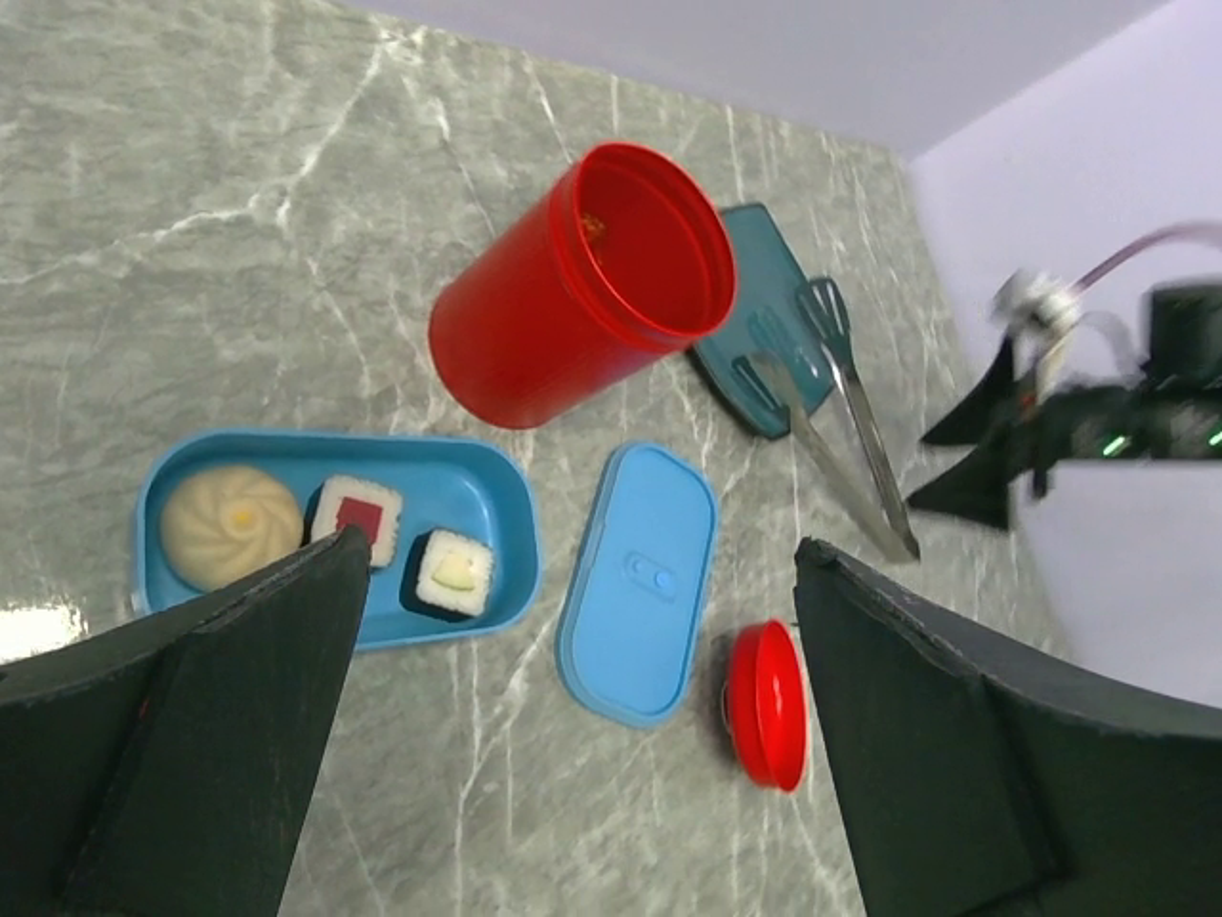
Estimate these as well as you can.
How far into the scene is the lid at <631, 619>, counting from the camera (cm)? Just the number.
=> 48.0
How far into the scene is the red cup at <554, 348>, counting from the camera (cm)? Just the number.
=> 38.1
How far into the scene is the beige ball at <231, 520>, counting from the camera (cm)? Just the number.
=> 32.1
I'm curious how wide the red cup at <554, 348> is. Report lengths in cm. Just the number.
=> 9.7
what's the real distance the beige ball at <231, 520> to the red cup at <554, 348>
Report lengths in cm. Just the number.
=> 17.0
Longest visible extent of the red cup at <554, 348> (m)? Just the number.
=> 0.182
